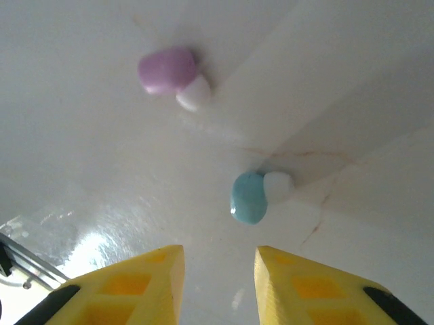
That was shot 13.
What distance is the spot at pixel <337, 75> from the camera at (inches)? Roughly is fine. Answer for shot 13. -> ~3 in
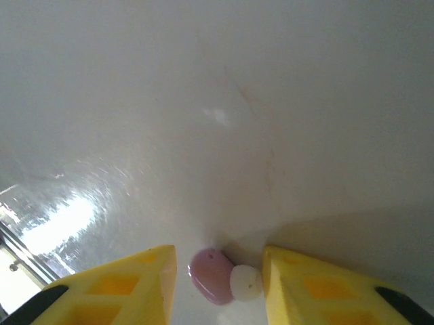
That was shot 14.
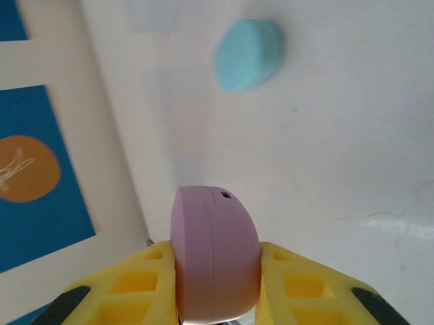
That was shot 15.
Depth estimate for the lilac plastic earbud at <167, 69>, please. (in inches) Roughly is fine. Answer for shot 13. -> ~3 in
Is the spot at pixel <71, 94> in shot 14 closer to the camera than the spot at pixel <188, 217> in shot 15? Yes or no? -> No
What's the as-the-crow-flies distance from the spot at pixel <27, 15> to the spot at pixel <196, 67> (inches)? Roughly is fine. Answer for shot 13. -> ~3 in
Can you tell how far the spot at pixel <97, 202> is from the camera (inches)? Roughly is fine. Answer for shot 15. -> ~29 in
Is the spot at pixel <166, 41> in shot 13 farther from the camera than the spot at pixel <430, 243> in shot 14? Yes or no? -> Yes
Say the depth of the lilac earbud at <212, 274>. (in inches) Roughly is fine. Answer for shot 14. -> ~4 in
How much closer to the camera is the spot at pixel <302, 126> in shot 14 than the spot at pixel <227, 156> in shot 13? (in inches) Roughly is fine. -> 2 in
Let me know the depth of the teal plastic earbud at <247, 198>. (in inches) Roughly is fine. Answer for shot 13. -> ~4 in
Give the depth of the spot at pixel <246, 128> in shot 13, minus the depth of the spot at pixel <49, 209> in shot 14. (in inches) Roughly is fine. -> -3 in
